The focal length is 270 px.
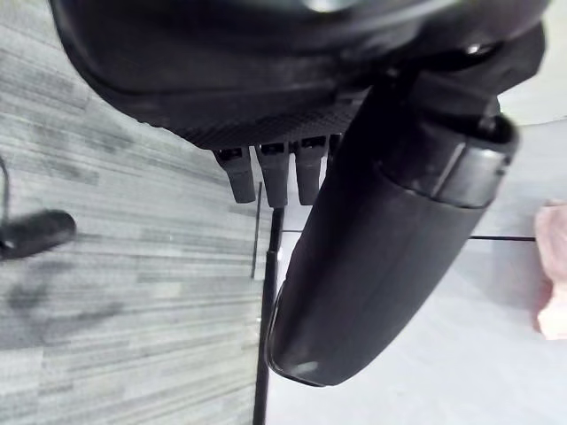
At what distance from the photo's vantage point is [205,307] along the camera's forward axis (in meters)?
0.839

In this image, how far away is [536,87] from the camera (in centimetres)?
38.6

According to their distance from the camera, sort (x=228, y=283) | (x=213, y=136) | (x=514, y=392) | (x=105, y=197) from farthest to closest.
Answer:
(x=228, y=283) > (x=105, y=197) > (x=514, y=392) > (x=213, y=136)

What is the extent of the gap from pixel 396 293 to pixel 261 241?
949 mm

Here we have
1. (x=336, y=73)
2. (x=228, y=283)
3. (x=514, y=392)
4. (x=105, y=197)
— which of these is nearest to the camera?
(x=336, y=73)

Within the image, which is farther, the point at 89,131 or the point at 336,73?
the point at 89,131

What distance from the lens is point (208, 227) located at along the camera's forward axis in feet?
2.727

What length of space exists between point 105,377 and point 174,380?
0.619 ft

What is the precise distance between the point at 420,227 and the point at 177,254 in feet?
2.644

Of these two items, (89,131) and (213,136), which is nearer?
(213,136)

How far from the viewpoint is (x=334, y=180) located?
2.01 inches

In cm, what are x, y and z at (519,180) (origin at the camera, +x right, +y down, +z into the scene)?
(45.2, -8.7, 54.4)

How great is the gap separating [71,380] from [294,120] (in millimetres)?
823

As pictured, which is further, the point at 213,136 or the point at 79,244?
the point at 79,244

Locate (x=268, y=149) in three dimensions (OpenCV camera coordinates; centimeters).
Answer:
(-1.3, -3.5, 12.5)

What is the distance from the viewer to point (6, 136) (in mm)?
502

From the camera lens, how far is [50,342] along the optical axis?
0.568 meters

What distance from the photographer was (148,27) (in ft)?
0.134

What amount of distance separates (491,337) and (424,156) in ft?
2.145

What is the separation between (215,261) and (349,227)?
33.88 inches

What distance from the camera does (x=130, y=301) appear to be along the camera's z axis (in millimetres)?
679

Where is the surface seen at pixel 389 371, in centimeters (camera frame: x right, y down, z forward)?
(22.3, 35.7, 64.7)

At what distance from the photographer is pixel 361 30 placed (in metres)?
0.041
